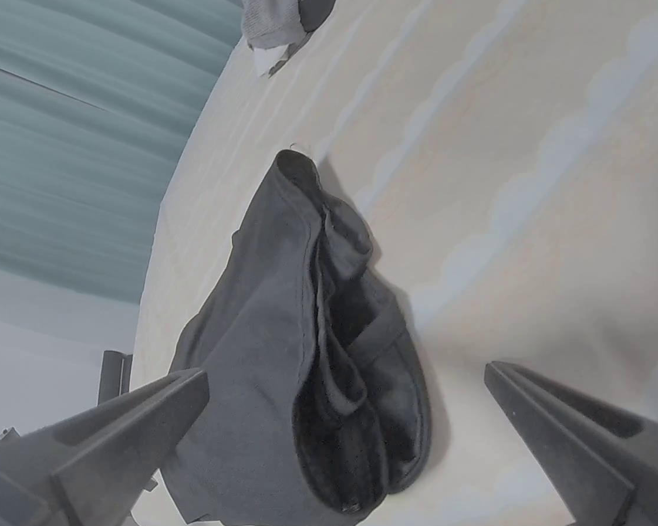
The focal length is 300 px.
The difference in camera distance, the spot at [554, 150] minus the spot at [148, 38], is -100.8 centimeters.
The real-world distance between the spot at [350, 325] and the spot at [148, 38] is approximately 170.2 centimeters.
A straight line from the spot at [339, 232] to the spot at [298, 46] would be 32.9 centimeters long.
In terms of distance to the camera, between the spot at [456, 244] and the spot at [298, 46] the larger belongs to the spot at [298, 46].
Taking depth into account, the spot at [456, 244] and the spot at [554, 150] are 5.2 centimeters apart.
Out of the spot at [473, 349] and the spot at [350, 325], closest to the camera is the spot at [473, 349].
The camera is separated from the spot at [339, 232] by 16.1 centimeters.
